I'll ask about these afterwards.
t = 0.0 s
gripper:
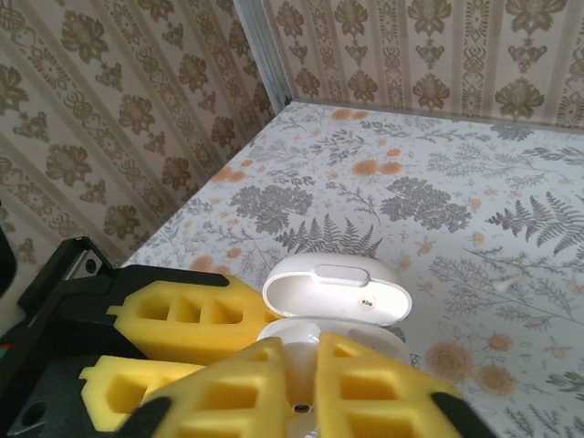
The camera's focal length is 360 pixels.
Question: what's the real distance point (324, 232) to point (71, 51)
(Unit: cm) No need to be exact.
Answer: 46

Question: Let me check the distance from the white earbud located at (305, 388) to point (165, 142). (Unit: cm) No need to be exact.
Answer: 67

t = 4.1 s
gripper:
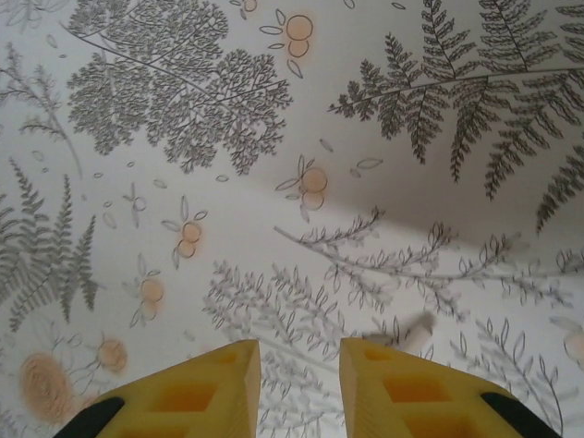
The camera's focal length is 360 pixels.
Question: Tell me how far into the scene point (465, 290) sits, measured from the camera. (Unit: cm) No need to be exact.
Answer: 13

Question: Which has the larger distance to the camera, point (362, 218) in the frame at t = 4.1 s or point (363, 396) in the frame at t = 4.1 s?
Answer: point (362, 218) in the frame at t = 4.1 s

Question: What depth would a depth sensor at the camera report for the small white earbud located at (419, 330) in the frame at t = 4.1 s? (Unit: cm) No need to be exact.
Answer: 13

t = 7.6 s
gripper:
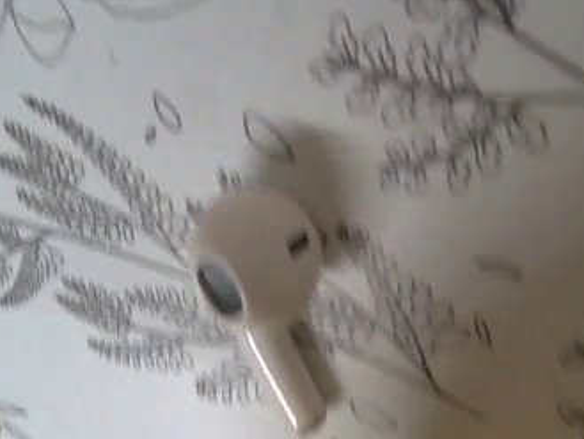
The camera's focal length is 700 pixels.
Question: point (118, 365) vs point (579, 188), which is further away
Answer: point (118, 365)

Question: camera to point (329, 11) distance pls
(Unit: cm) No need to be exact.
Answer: 7

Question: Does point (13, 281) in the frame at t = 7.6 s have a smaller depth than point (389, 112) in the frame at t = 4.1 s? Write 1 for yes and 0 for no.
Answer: 1

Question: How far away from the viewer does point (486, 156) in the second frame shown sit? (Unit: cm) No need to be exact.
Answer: 12

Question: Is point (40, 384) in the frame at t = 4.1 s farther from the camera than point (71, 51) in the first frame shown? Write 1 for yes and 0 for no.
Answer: 0

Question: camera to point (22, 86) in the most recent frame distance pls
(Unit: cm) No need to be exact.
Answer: 9

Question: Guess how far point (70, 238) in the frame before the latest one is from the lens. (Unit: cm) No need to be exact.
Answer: 19

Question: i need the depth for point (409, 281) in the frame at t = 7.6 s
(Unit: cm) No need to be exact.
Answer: 8

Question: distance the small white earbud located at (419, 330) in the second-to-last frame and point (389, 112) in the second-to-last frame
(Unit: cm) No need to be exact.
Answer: 8

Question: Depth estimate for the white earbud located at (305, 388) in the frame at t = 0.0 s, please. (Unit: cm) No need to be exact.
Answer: 9

